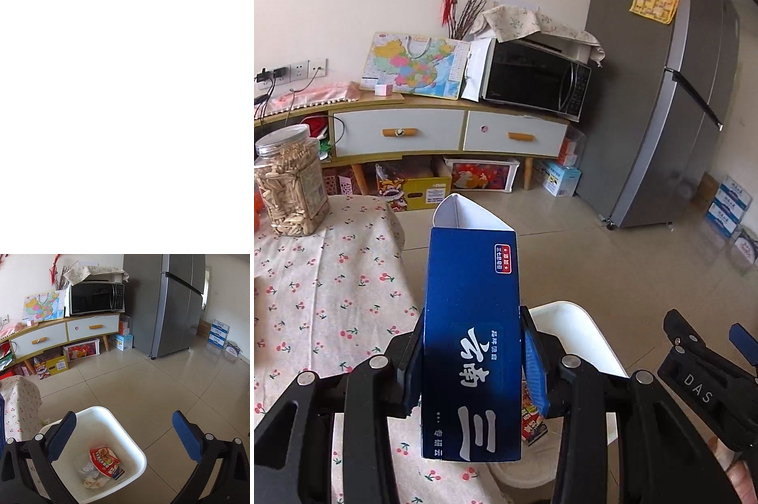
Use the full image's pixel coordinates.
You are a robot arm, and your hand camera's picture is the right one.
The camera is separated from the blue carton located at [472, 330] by 3.9 inches.
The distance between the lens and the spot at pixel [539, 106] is 34.6 inches.
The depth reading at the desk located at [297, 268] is 9.3 inches.
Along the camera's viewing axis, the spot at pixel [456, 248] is 4.4 inches out.
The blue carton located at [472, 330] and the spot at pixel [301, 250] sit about 12.2 inches from each other.
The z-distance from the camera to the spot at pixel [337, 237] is 11.6 inches.
